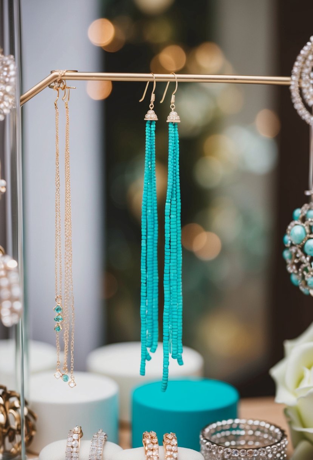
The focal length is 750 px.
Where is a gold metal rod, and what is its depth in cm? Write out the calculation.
Location: (151, 78)
Edge pixels: (20, 96), (289, 78)
Size in the image = √((289 − 20)² + (96 − 78)²) = 270 px
True size ≈ 11.0 cm
Depth = focal length × true size ÷ size in the image = 750 × 11.0 ÷ 270 = 30.6 cm
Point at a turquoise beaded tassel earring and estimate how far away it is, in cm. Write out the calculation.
Location: (172, 255)
Edge pixels: (163, 391), (175, 76)
Size in the image = √((175 − 163)² + (391 − 76)²) = 315 px
True size ≈ 12.8 cm
Depth = focal length × true size ÷ size in the image = 750 × 12.8 ÷ 315 = 30.5 cm
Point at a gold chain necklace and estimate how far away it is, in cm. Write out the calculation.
Location: (67, 303)
Edge pixels: (60, 73), (69, 386)
Size in the image = √((69 − 60)² + (386 − 73)²) = 313 px
True size ≈ 13.1 cm
Depth = focal length × true size ÷ size in the image = 750 × 13.1 ÷ 313 = 31.4 cm
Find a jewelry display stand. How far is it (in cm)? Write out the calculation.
Location: (129, 368)
Edge pixels: (88, 370), (202, 365)
Size in the image = √((202 − 88)² + (370 − 365)²) = 114 px
True size ≈ 6.1 cm
Depth = focal length × true size ÷ size in the image = 750 × 6.1 ÷ 114 = 40.1 cm
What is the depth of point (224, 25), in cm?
52.9
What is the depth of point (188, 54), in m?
0.520
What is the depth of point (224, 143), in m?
0.535
